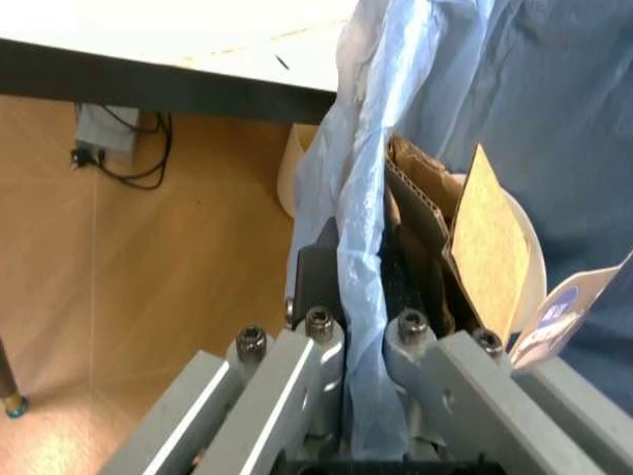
**Can you tell me which is farther away, the spot at pixel (305, 65) or the spot at pixel (75, 331)? Answer in a sentence.**
I think the spot at pixel (75, 331).

**In terms of distance from the camera, does the spot at pixel (124, 200) exceed the spot at pixel (10, 444)?**
yep

**How far away does the spot at pixel (102, 114) sit from the point where this was shot in centimeters? No need to be exact. Tell me briefly.**
91 cm from the camera.

**So is the spot at pixel (282, 258) further from the camera than 60 cm, would you say?**
yep

**What depth would a depth sensor at the camera report for the spot at pixel (154, 6) in centimeters? No need to be exact. Answer in a sentence.**
It's roughly 18 cm from the lens.

**How far from the spot at pixel (102, 114) is the spot at pixel (75, 331) in centimeters? No need to be exact. Tell me briefly.**
Straight line: 44 cm.

